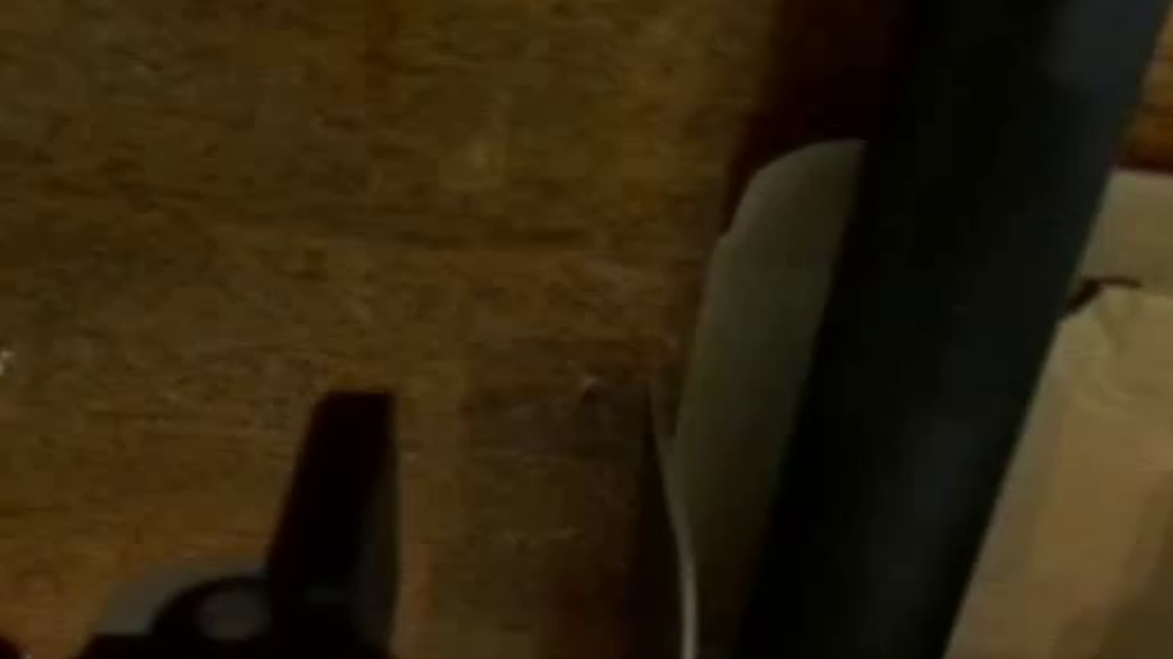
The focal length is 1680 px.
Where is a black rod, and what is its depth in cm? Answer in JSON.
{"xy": [967, 292], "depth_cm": 17.6}
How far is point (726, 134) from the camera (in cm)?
20.2
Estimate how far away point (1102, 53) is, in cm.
16.1
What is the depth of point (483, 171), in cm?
20.2
